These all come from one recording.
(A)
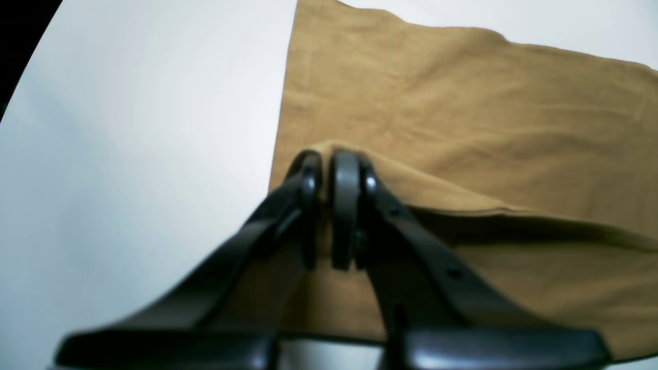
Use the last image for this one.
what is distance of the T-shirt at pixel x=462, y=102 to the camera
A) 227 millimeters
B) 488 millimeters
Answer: A
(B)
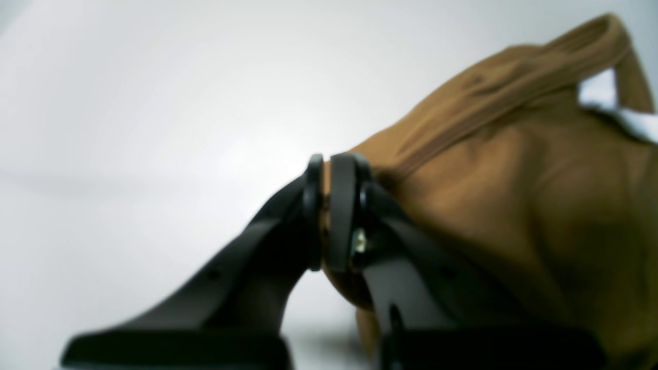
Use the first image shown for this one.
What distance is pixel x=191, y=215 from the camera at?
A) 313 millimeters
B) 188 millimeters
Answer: B
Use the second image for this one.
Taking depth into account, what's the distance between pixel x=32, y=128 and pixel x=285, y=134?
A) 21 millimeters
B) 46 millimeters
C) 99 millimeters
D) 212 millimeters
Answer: D
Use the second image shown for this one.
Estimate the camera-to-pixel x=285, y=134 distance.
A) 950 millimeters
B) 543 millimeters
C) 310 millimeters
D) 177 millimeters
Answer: D
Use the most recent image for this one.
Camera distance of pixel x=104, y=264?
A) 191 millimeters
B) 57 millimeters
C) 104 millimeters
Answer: A
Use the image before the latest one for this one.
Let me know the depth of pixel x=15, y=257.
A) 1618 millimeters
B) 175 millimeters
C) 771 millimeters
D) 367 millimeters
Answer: B
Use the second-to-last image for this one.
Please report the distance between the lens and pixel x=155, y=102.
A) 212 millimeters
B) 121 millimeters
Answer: A
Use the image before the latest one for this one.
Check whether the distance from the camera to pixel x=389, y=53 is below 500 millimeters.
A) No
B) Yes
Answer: B
